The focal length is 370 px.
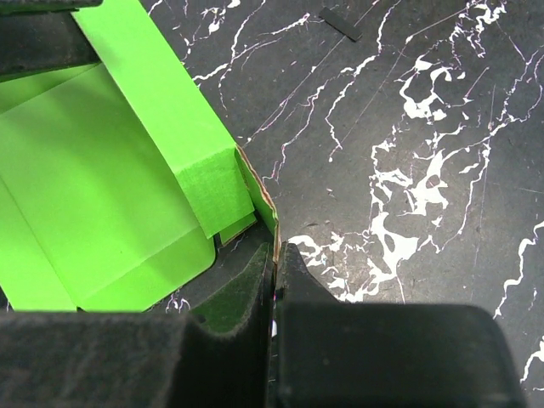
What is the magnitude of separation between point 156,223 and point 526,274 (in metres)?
0.197

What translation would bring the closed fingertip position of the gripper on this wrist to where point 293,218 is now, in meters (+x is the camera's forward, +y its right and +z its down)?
(0.050, 0.010, -0.011)

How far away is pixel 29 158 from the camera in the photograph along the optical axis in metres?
0.209

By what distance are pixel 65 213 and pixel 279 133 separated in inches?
4.83

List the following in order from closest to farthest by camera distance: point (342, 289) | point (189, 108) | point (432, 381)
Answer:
point (432, 381), point (189, 108), point (342, 289)

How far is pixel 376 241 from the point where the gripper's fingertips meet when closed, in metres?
0.070

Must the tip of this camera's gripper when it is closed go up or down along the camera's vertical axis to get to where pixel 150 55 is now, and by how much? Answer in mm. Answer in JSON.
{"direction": "up", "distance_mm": 72}

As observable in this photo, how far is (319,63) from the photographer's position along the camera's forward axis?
22.2 centimetres

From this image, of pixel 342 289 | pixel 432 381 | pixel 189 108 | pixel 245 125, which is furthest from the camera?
pixel 245 125

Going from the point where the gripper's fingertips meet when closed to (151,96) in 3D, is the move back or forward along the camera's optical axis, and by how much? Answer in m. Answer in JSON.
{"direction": "back", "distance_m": 0.020}

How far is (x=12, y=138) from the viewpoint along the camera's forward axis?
211mm

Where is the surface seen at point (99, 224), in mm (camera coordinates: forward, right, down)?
(200, -91, 11)

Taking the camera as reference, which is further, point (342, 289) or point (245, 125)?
point (245, 125)

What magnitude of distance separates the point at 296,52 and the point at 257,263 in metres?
0.158

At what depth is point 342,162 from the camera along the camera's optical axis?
0.206m

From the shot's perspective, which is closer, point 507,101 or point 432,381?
point 432,381

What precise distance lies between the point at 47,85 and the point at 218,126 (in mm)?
149

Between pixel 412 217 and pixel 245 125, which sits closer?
pixel 412 217

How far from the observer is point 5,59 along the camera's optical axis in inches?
5.28

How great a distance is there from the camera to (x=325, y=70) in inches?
8.68

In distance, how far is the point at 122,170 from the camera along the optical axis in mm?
209

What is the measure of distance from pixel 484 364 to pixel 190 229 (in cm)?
18.1

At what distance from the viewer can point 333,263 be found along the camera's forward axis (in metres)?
0.192

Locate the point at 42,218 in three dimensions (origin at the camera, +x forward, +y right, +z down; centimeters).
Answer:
(20.0, -12.0, 0.7)

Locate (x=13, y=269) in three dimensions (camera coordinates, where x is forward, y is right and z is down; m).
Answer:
(0.189, -0.127, 0.032)

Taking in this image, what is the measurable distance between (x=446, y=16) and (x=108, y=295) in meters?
0.255

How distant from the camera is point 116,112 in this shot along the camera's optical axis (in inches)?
8.59
